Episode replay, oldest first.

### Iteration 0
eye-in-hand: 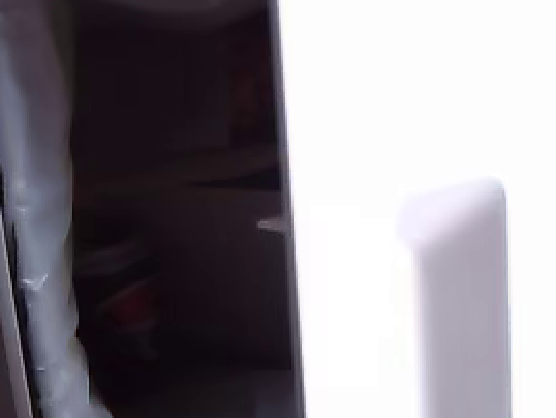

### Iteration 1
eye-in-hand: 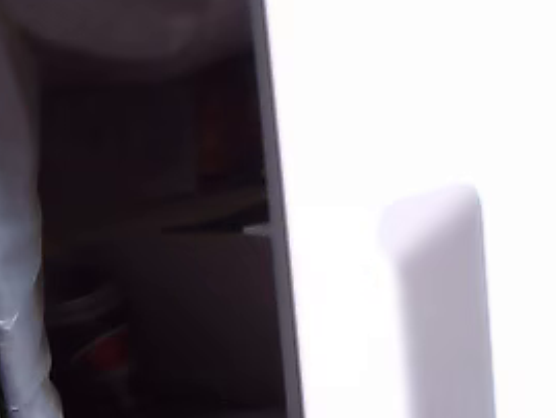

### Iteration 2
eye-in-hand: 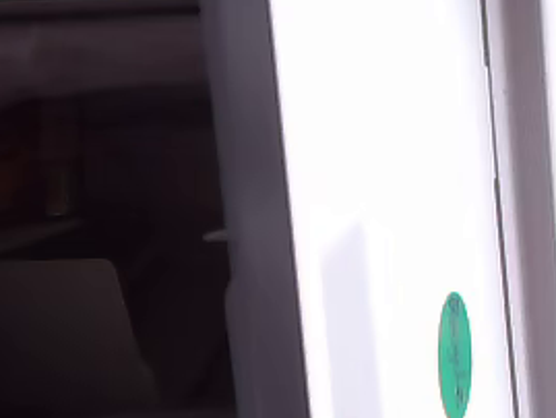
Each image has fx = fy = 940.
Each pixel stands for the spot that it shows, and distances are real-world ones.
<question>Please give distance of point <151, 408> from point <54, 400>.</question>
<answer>It's about 60 millimetres.</answer>
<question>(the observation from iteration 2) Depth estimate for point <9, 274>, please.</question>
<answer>Point <9, 274> sits about 533 millimetres away.</answer>
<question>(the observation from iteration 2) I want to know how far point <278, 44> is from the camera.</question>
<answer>Maybe 120 millimetres.</answer>
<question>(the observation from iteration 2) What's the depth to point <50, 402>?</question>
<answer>Somewhere near 551 millimetres.</answer>
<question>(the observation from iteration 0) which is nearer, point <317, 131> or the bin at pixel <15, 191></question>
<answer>Pretty sure it's point <317, 131>.</answer>
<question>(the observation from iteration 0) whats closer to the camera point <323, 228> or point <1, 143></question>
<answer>Point <323, 228> is closer to the camera.</answer>
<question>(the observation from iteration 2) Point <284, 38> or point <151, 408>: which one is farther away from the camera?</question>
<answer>Point <151, 408> is further away.</answer>
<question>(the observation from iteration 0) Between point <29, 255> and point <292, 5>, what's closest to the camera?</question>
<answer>Looks like point <292, 5>.</answer>
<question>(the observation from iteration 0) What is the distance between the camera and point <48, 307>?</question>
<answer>Roughly 260 millimetres.</answer>
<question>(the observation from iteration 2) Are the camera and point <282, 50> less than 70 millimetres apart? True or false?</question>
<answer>false</answer>
